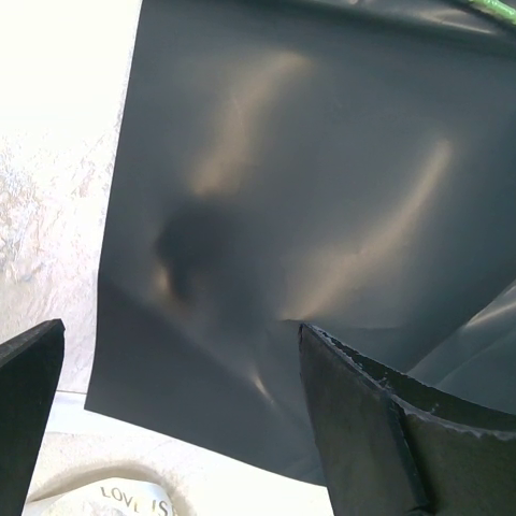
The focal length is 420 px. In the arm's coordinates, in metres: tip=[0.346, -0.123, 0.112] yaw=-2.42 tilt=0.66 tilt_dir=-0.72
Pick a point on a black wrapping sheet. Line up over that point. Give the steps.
Black wrapping sheet: at (328, 167)
Spot straight below the gripper: (203, 273)
Gap right in the picture ≈ 0.067 m
Gap up in the picture ≈ 0.061 m
Picture right, in the arm's axes = (cos(yaw), sin(yaw)) = (cos(-2.42), sin(-2.42)) = (-0.751, -0.661)
Picture up, in the arm's axes = (-sin(yaw), cos(yaw)) = (0.661, -0.751)
Move = gap right × picture right + gap up × picture up = 0.067 × (-0.751, -0.661) + 0.061 × (0.661, -0.751) = (-0.010, -0.090) m
New position = tip + move = (0.346, -0.123) + (-0.010, -0.090) = (0.336, -0.213) m
Length of the move = √((-0.010)² + (-0.090)²) = 0.091 m
Lined up already (within 0.02 m)? 0.091 ≥ 0.02, so no
